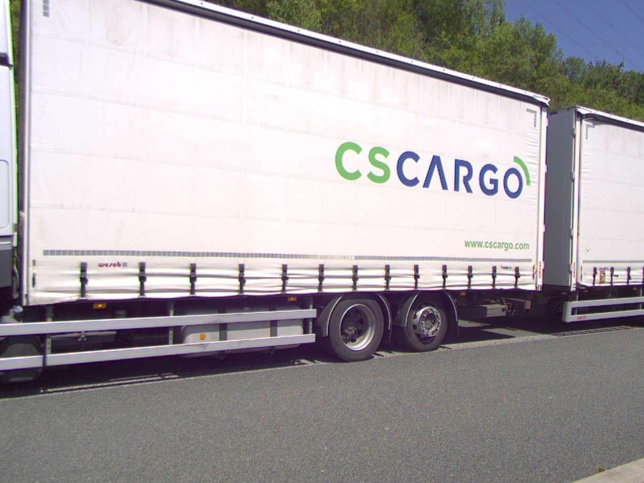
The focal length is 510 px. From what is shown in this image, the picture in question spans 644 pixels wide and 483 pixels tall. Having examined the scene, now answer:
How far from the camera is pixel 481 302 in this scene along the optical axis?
8334 mm

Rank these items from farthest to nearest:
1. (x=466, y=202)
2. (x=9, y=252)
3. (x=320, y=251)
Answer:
(x=466, y=202) → (x=320, y=251) → (x=9, y=252)

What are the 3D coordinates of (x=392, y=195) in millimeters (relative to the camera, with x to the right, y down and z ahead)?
(965, -605, 7078)

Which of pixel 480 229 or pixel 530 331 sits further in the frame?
pixel 530 331

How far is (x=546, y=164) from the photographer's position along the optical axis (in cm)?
894

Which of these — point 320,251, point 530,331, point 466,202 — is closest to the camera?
point 320,251

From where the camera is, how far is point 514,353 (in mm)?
7401

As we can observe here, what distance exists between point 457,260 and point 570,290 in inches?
156

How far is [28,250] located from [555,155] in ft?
26.9

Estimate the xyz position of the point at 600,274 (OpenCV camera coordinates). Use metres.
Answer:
(5.28, 0.59, 9.94)

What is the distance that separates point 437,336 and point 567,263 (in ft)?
9.12

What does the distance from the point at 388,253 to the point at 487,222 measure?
2042mm

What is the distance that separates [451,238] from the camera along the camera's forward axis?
7.74 meters

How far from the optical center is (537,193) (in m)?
8.81

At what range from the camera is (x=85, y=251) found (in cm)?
500

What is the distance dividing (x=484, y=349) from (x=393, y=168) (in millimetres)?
2921

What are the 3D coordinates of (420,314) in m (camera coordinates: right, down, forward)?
(1.45, 1.04, 7.63)

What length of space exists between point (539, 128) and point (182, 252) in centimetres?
646

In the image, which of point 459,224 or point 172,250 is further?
point 459,224

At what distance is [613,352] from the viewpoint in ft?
25.1

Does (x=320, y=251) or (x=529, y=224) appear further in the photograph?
(x=529, y=224)

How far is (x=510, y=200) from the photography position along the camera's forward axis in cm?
844

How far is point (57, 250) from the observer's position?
4.83m
